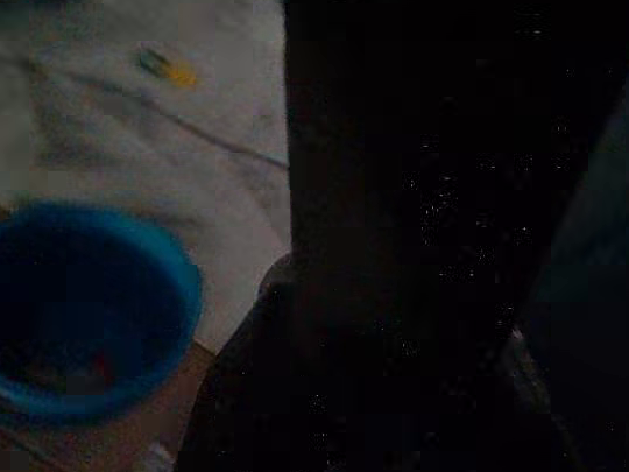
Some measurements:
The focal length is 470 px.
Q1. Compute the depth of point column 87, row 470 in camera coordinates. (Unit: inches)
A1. 28.2 inches

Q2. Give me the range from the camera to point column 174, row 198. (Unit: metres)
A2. 1.002 metres

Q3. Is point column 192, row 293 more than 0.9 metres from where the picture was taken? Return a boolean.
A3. false

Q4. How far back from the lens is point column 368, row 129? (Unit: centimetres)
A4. 7.2 centimetres

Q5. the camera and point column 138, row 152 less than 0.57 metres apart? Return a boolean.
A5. false

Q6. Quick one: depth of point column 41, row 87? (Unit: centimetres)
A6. 100.6 centimetres

